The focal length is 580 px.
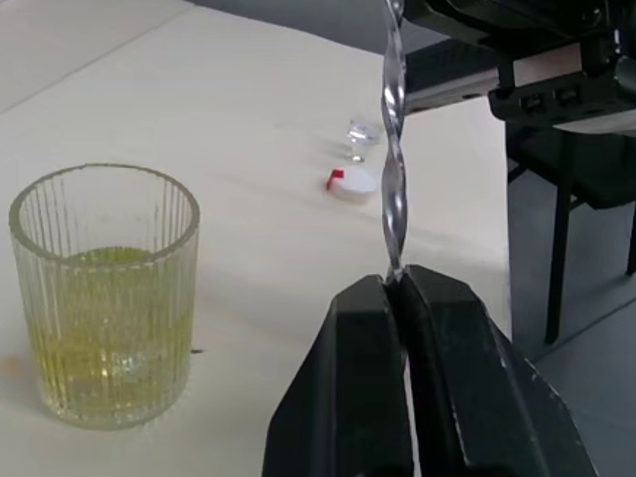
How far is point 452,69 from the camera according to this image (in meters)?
0.18

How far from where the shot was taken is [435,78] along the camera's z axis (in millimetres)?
180

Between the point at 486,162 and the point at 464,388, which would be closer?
the point at 464,388

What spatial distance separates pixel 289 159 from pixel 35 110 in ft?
0.65

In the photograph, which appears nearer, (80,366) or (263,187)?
(80,366)

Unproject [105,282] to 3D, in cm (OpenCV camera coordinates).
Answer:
(-7.6, 1.5, 20.9)

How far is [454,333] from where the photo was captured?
2.76 inches

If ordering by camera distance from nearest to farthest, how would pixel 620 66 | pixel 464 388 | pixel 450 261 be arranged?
1. pixel 464 388
2. pixel 620 66
3. pixel 450 261

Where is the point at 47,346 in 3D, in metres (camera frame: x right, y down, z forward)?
(-0.107, 0.042, 0.231)

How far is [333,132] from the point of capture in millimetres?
507

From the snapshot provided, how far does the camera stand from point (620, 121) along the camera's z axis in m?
0.18

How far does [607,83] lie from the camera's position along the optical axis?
0.482ft

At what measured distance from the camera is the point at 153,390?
0.25 metres

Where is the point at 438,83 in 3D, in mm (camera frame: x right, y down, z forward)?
(38, -49, 180)

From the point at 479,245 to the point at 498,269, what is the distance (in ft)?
0.08

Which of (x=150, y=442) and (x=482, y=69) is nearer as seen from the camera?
(x=482, y=69)

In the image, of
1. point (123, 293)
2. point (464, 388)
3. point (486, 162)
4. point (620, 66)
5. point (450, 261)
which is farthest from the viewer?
point (486, 162)

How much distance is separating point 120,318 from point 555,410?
0.610 ft

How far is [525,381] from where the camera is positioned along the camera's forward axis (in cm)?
6.5

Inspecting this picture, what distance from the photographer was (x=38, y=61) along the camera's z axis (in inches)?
20.35

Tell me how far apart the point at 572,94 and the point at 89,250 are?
20.0 cm

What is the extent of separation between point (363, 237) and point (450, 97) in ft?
0.71

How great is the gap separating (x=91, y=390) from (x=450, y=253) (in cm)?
24.9
